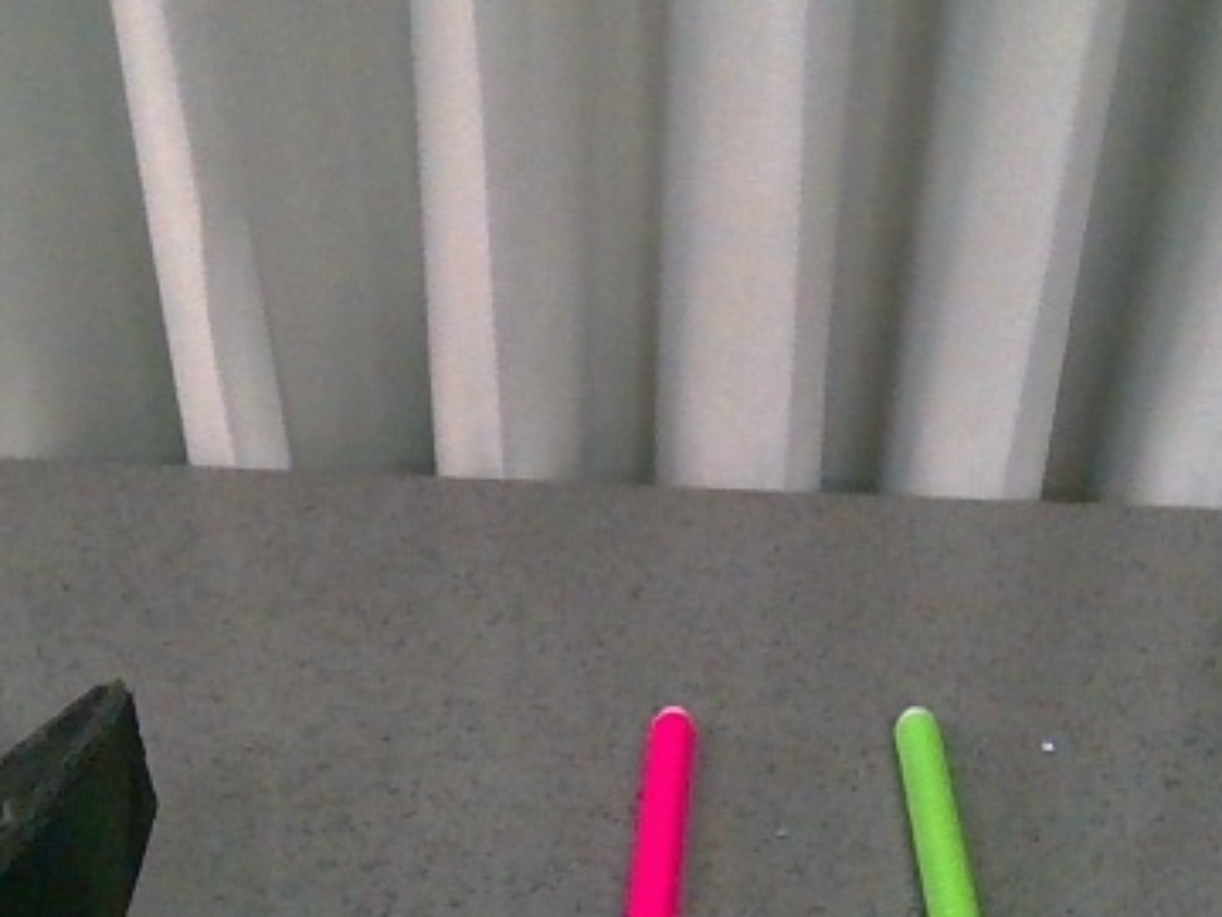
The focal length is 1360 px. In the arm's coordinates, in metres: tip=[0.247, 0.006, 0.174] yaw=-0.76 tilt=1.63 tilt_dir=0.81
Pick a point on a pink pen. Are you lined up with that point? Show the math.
Pink pen: pixel (653, 874)
Where the gripper would land, going straight down: below the picture
Error right in the picture ~ 0.011 m
Error up in the picture ~ 0.231 m
Picture right, in the arm's axes = (cos(yaw), sin(yaw)) = (cos(-0.76), sin(-0.76)) = (0.725, -0.689)
Picture up, in the arm's axes = (-sin(yaw), cos(yaw)) = (0.689, 0.725)
Move = error right * picture right + error up * picture up = 0.011 * (0.725, -0.689) + 0.231 * (0.689, 0.725) = (0.167, 0.160) m
Goal = tip + move = (0.247, 0.006) + (0.167, 0.160) = (0.414, 0.166) m
Distance to move = sqrt(0.167**2 + 0.160**2) = 0.231 m
Lined up (within 0.02 m)? 0.231 >= 0.02, so no
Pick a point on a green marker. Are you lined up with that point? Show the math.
Green marker: pixel (941, 881)
Where the gripper would land, going straight down: below the picture
Error right in the picture ~ 0.099 m
Error up in the picture ~ 0.228 m
Picture right, in the arm's axes = (cos(yaw), sin(yaw)) = (cos(-0.76), sin(-0.76)) = (0.725, -0.689)
Picture up, in the arm's axes = (-sin(yaw), cos(yaw)) = (0.689, 0.725)
Move = error right * picture right + error up * picture up = 0.099 * (0.725, -0.689) + 0.228 * (0.689, 0.725) = (0.229, 0.097) m
Goal = tip + move = (0.247, 0.006) + (0.229, 0.097) = (0.476, 0.103) m
Distance to move = sqrt(0.229**2 + 0.097**2) = 0.249 m
Lined up (within 0.02 m)? 0.249 >= 0.02, so no
